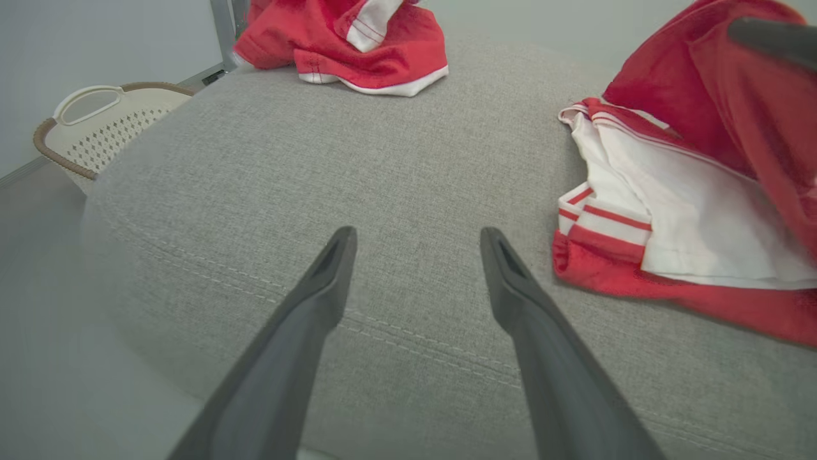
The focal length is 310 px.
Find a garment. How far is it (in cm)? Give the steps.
Pixel: (367, 43)
Endpoints: (239, 37), (444, 50)
Apparent span = √((444 − 239)² + (50 − 37)²) = 205 px
Physical span ≈ 16.9 cm
Distance = focal length × physical span ÷ apparent span = 310 × 16.9 ÷ 205 = 25.6 cm
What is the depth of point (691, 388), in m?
0.156
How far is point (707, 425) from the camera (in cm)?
15.1
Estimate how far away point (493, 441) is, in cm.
16.3
